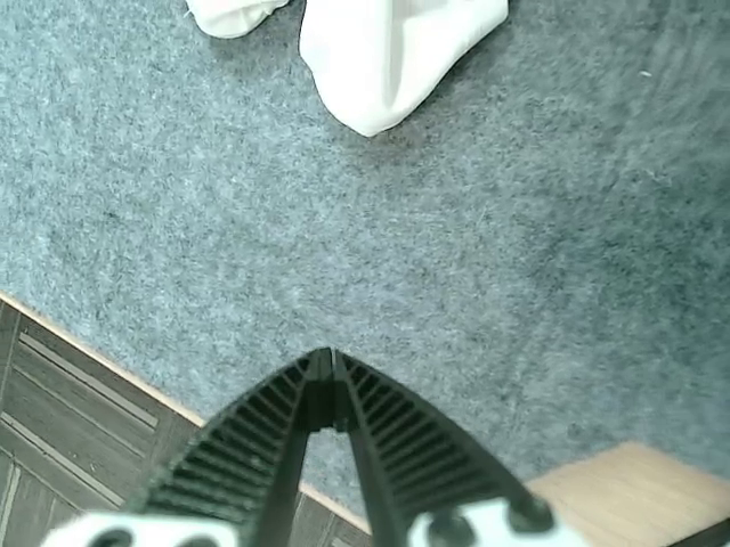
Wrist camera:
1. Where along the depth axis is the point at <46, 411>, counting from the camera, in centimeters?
Roughly 130.1 cm.
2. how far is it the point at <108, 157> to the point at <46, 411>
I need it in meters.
Looks like 1.282 m.
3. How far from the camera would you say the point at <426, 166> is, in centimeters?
21.9 cm, roughly.
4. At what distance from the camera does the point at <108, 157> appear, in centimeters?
Around 28.1 cm.
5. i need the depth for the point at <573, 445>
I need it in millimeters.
The camera is 204 mm from the point at <573, 445>.
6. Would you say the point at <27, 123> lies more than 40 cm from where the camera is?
no
